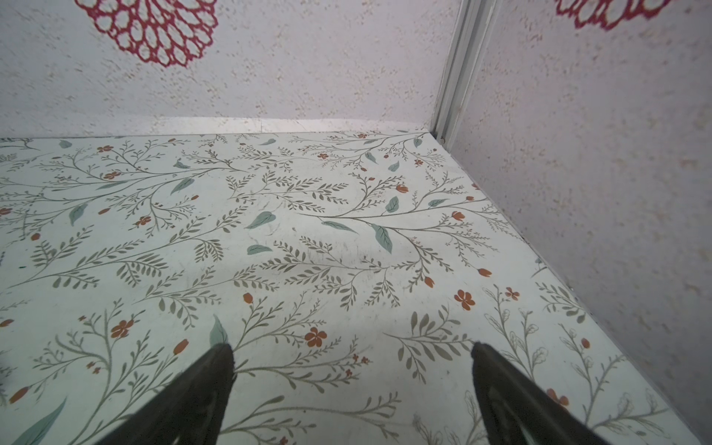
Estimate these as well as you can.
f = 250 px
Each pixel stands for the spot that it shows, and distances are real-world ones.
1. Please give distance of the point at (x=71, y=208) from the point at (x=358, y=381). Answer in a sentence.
The distance is about 33.1 cm.
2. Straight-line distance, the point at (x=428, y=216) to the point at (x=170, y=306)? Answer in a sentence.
That's roughly 25.4 cm.
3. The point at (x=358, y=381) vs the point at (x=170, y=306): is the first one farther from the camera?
no
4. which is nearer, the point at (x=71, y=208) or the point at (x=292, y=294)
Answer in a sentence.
That would be the point at (x=292, y=294).
